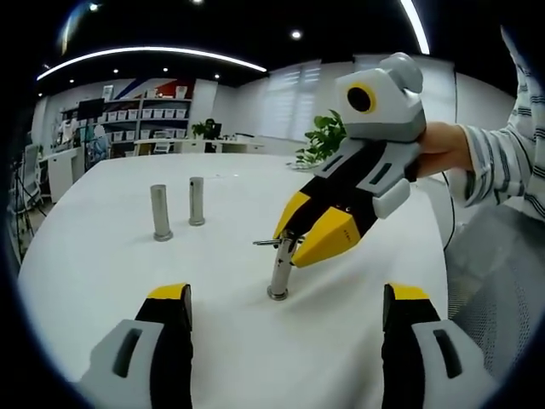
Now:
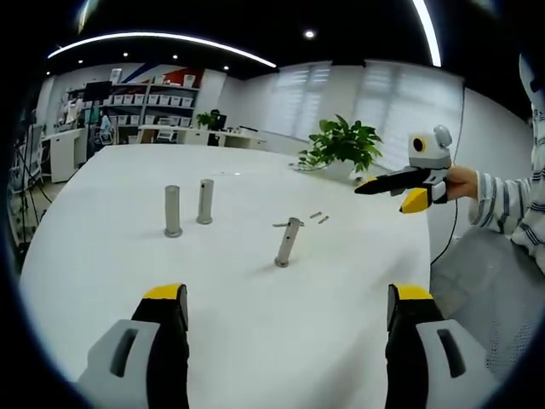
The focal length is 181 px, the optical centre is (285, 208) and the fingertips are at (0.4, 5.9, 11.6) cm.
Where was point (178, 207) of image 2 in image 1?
[166, 207]
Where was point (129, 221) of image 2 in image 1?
[120, 227]
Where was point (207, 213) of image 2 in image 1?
[199, 214]
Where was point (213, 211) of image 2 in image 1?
[205, 212]
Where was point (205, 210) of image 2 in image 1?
[197, 210]
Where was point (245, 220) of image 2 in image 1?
[240, 219]
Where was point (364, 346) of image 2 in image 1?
[371, 342]
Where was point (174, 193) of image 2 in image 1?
[159, 193]
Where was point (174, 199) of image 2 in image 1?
[161, 199]
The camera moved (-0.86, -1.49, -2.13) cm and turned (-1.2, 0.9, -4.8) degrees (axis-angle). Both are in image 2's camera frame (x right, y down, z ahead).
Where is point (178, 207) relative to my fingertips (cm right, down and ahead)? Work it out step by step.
In image 1: (166, 207)
Lens distortion: too large to triangulate
Estimated depth ≈ 20.2 cm
Right of the camera ≈ -13.5 cm
Down from the camera ≈ -0.2 cm
From the fingertips = (right, down, depth) - fingertips = (-13.5, -0.2, 20.2) - (0.4, 5.9, 11.6) = (-13.9, -6.1, 8.6) cm
Between the fingers? no
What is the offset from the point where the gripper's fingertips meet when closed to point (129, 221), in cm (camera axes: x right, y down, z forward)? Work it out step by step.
In image 1: (120, 227)
Lens distortion: too large to triangulate
Estimated depth ≈ 19.2 cm
Right of the camera ≈ -22.8 cm
Down from the camera ≈ 1.8 cm
From the fingertips = (right, down, depth) - fingertips = (-22.8, 1.8, 19.2) - (0.4, 5.9, 11.6) = (-23.2, -4.1, 7.6) cm
Between the fingers? no
